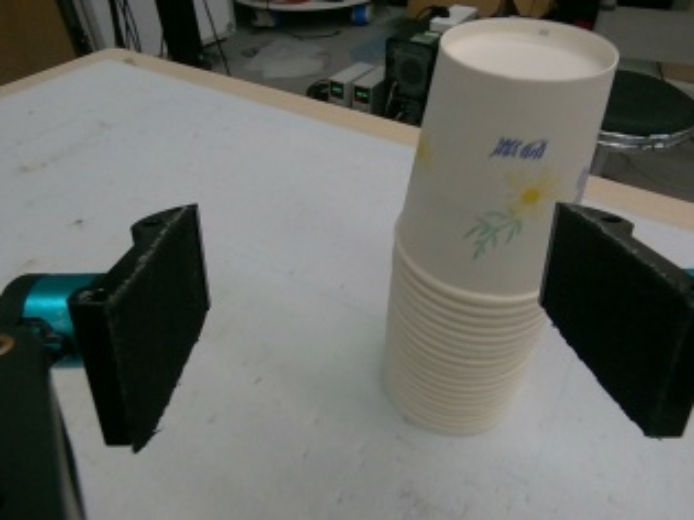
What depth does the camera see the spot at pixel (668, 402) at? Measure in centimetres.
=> The spot at pixel (668, 402) sits about 7.8 centimetres away.
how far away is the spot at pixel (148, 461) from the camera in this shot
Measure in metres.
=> Depth: 0.237 metres.
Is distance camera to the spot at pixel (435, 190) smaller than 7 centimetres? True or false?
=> false
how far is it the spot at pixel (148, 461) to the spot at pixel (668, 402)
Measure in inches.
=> The distance is about 9.2 inches.
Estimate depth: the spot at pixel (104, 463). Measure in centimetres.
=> It's 23.6 centimetres away.
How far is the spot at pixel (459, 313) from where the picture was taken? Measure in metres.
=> Its depth is about 0.187 metres.
